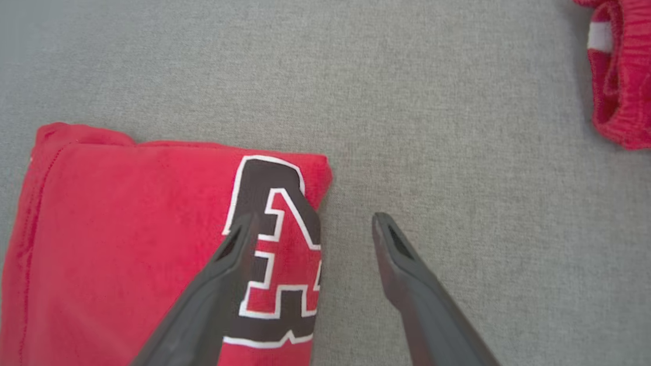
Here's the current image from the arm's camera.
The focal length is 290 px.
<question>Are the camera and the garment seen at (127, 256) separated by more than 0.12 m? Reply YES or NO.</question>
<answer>YES</answer>
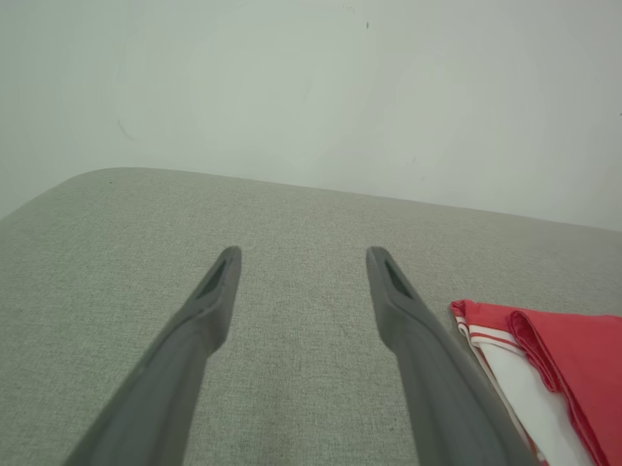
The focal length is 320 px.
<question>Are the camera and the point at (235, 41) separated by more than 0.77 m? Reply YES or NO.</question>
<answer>NO</answer>
